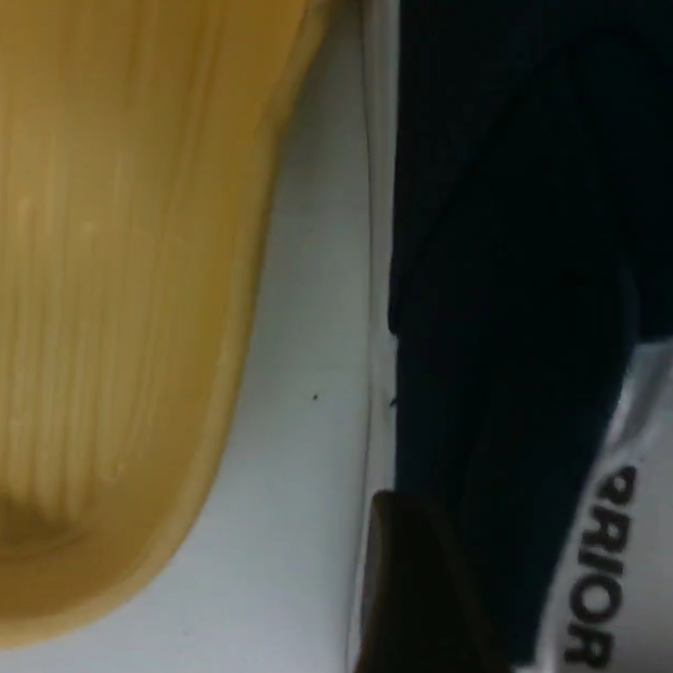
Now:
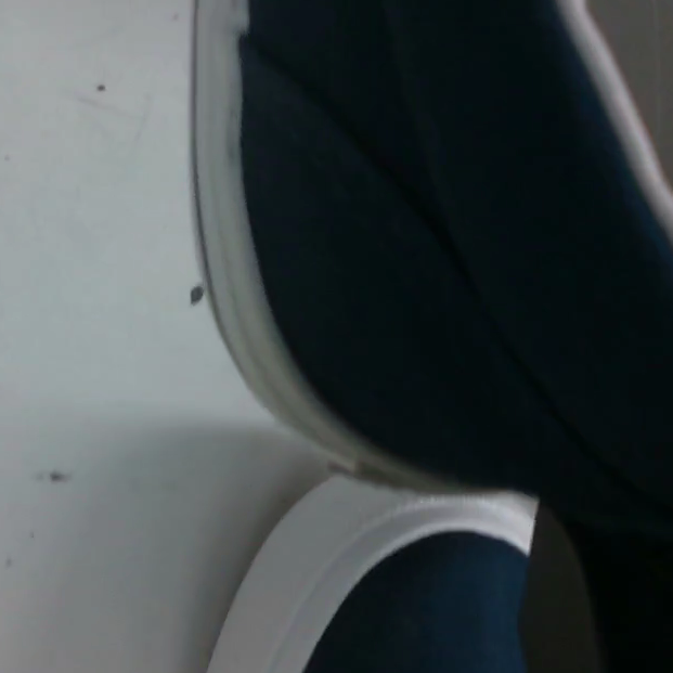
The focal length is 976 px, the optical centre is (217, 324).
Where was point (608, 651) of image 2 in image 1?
on the gripper
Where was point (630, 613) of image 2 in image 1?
on the gripper
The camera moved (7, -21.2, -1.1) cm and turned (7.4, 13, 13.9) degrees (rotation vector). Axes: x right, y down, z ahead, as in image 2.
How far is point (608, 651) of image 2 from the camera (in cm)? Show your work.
Match in image 1: it moves with the camera, so can't triangulate
Depth: about 8.4 cm
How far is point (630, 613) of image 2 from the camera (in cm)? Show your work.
Match in image 1: it moves with the camera, so can't triangulate
Depth: about 8.7 cm
